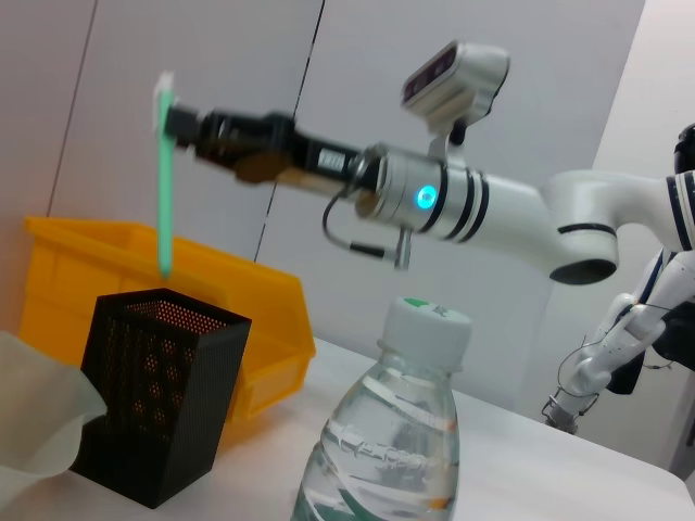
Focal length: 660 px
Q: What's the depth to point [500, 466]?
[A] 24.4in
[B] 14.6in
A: A
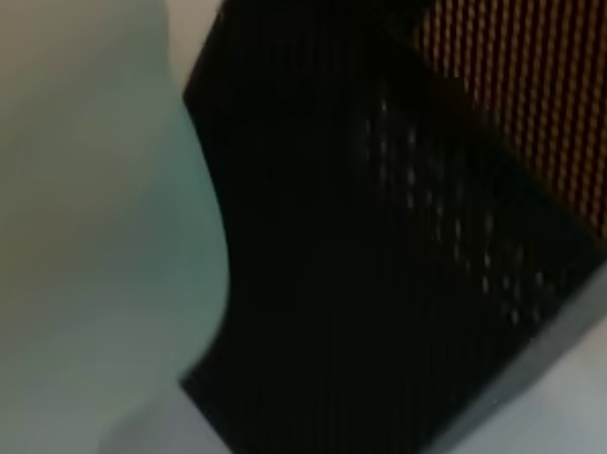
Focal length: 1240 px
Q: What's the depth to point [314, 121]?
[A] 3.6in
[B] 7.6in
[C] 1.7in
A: B
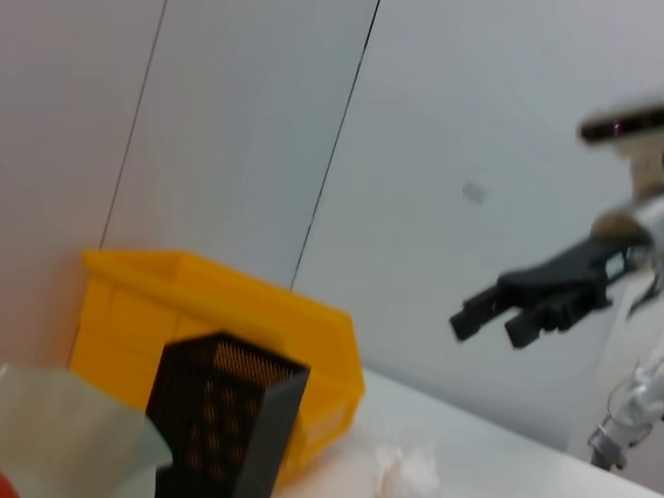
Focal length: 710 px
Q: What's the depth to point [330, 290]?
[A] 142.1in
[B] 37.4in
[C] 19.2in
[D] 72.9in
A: B
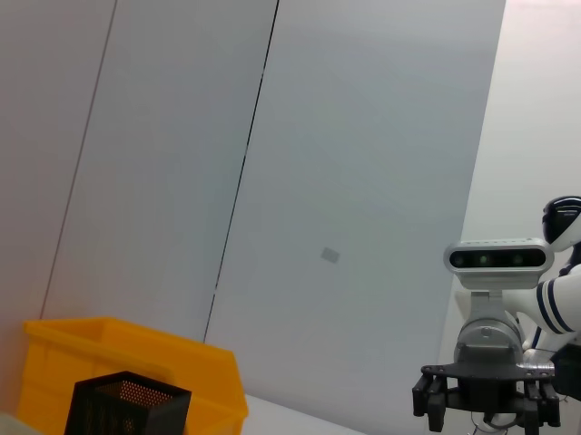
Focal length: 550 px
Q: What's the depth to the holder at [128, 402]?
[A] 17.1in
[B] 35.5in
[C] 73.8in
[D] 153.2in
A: A
